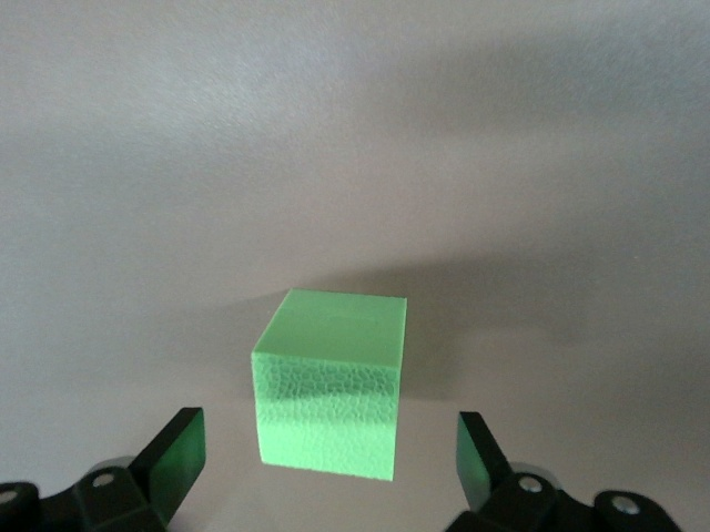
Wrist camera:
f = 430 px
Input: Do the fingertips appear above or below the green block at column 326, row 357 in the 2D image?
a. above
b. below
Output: b
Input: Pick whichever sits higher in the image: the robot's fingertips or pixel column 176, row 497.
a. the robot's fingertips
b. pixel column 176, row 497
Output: a
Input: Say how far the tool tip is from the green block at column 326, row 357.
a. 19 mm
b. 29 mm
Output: b
